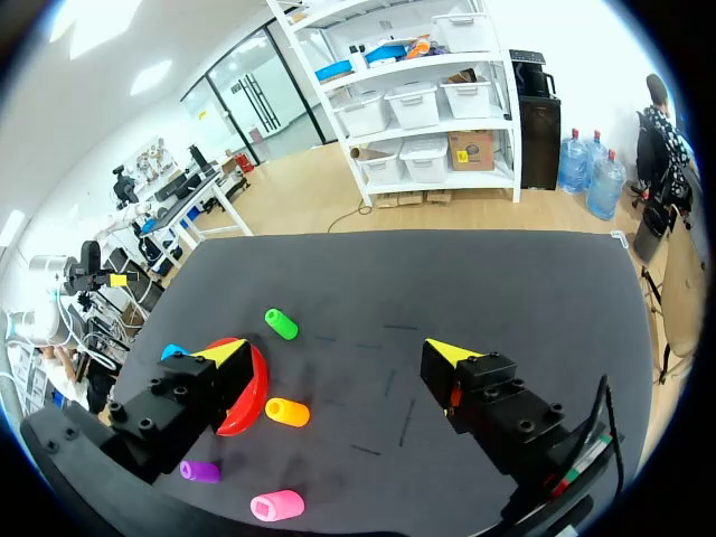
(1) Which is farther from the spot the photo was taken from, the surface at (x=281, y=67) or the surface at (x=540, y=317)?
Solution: The surface at (x=281, y=67).
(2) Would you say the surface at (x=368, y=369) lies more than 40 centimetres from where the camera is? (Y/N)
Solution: N.
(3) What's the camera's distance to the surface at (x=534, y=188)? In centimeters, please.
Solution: Roughly 122.4 centimetres.
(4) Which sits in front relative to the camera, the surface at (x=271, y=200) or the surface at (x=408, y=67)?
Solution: The surface at (x=408, y=67).
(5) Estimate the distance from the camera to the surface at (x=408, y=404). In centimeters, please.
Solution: Roughly 21.9 centimetres.
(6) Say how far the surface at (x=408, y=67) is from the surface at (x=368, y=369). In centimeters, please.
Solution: Roughly 132.2 centimetres.
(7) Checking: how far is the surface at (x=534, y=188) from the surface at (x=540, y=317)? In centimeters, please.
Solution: Roughly 161.1 centimetres.
